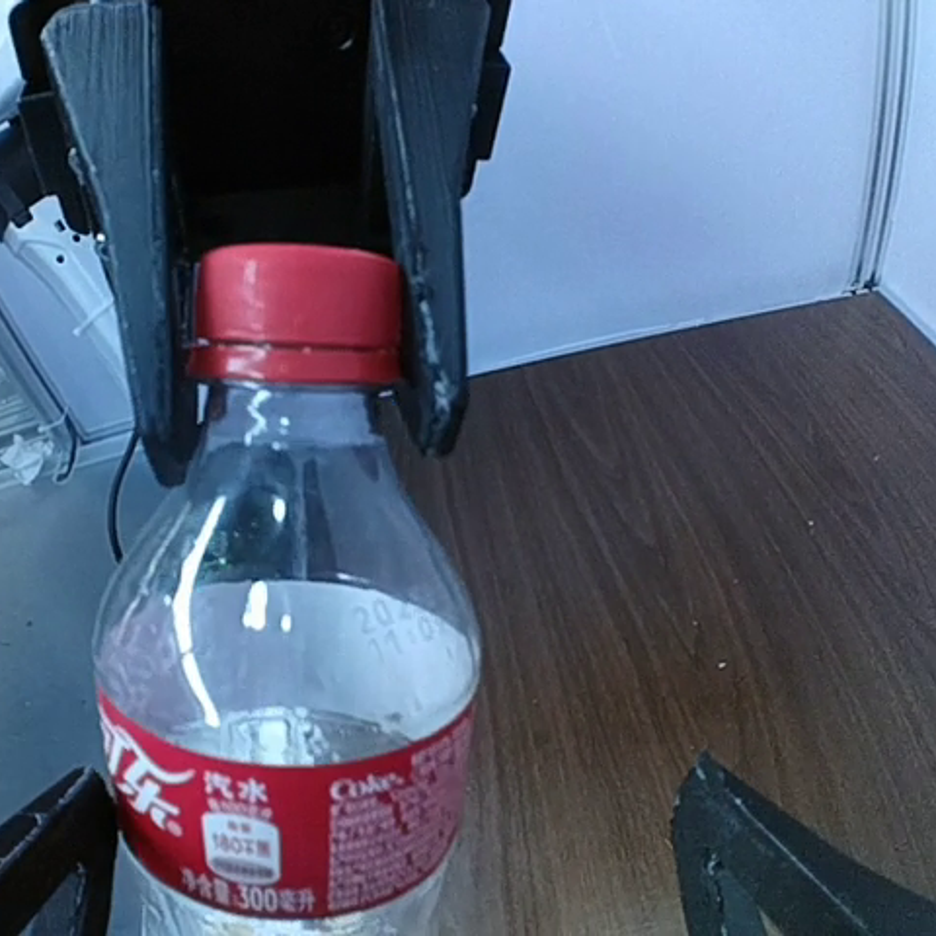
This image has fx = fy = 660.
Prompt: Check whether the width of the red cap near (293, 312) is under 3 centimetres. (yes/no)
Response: yes

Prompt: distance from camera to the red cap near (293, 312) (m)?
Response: 0.078 metres

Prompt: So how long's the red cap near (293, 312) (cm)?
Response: 2.7 centimetres

